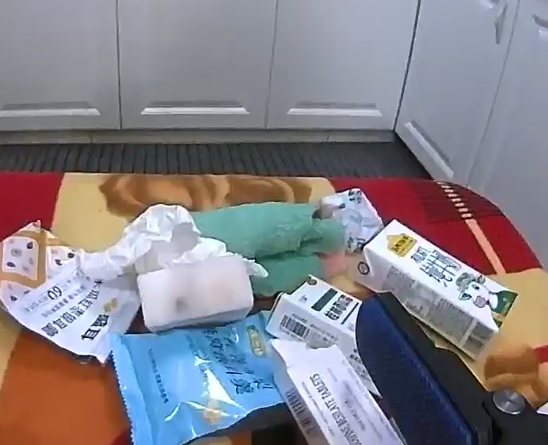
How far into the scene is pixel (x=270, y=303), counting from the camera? 336 mm
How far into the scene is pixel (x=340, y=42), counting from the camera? 1420 mm
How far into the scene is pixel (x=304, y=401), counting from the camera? 234 mm
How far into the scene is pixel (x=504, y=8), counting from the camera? 1022 mm
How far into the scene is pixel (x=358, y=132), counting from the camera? 1644 mm
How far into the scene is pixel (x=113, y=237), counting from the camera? 379 mm
